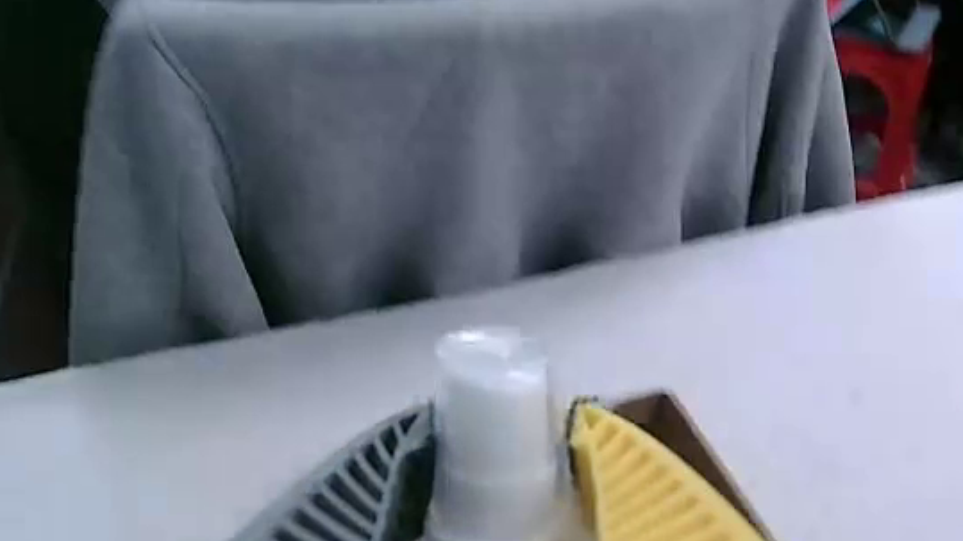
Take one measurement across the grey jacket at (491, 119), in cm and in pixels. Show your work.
Real span ≈ 52.7 cm
Edges: (83, 181), (837, 67)
Span in pixels = √((837 − 83)² + (181 − 67)²) = 763 px
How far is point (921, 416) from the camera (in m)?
0.47
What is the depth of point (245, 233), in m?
0.52
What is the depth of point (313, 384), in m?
0.49
